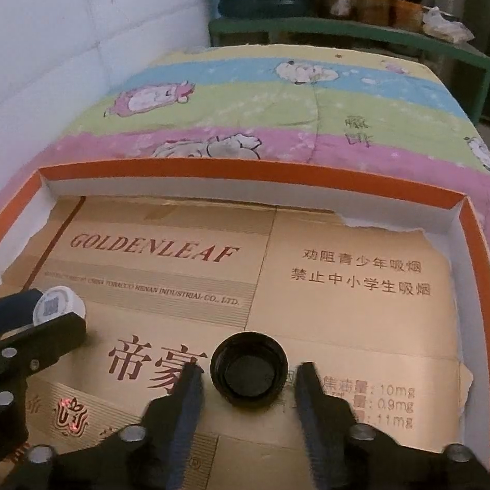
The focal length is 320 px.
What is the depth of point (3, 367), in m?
0.09
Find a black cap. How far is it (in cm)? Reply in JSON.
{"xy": [249, 365], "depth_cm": 12.4}
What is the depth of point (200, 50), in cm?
48.0
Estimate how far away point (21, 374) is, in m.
0.10
